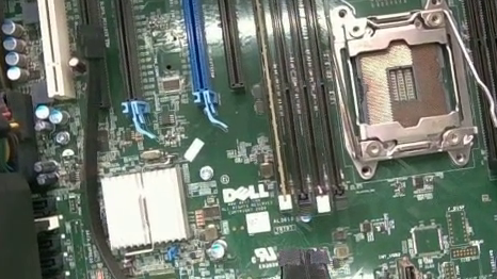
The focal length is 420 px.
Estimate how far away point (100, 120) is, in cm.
25.0
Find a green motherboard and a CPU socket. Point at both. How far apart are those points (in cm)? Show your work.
Green motherboard: at (425, 225), depth ~ 24.6 cm
CPU socket: at (401, 76), depth ~ 24.7 cm
Difference across the image ~ 8.9 cm
Depth difference = 24.7 - 24.6 = 0.1 cm
Straight-line distance = sqrt(difference across the image**2 + depth difference**2) = sqrt(8.9**2 + 0.1**2) = 8.9 cm
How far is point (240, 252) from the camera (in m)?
0.247
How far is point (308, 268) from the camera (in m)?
0.136
